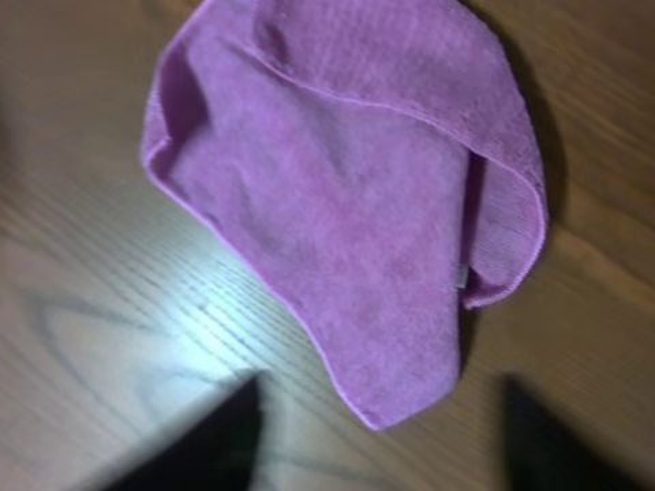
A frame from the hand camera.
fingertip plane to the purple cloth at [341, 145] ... 20.5 cm
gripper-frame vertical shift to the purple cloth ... 1.2 cm up
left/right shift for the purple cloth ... 2.4 cm to the left
